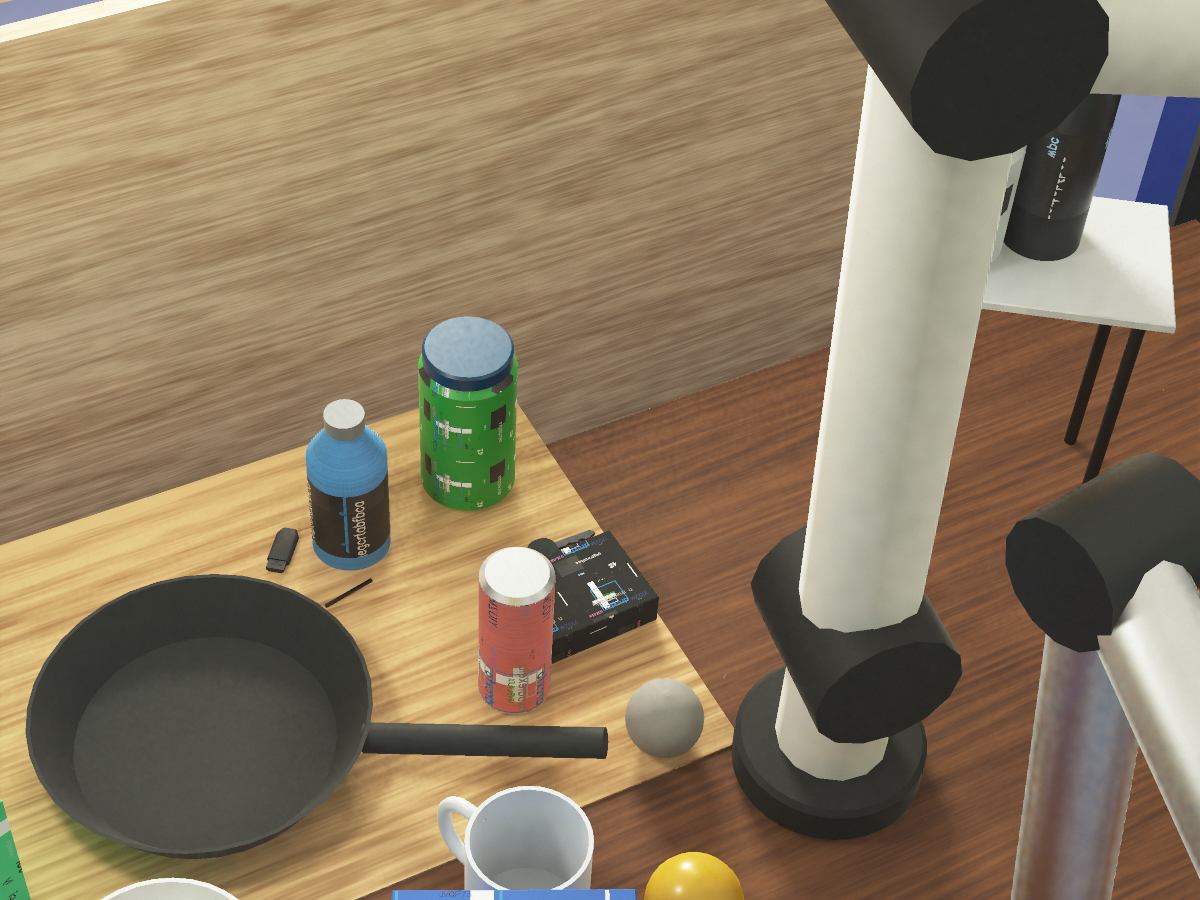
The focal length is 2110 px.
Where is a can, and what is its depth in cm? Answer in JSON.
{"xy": [515, 629], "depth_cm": 146.2}
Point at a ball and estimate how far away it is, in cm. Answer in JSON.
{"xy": [664, 718], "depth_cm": 148.1}
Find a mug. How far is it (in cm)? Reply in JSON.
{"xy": [521, 840], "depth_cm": 142.4}
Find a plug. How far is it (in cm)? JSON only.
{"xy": [282, 550], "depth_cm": 162.6}
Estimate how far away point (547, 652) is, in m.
1.50
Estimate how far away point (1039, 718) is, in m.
1.16
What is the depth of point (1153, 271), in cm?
153.2
